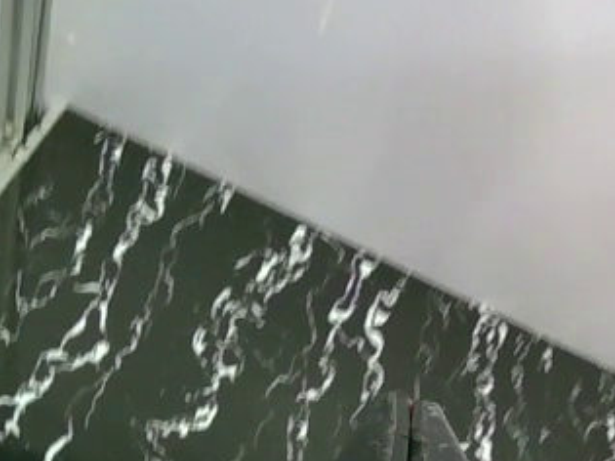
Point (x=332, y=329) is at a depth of 30.9 inches.
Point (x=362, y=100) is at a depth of 28.1 inches.
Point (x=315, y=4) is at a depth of 25.9 inches.
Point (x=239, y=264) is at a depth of 31.2 inches.
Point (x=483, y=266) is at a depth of 32.5 inches.
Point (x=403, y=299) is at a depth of 33.0 inches.
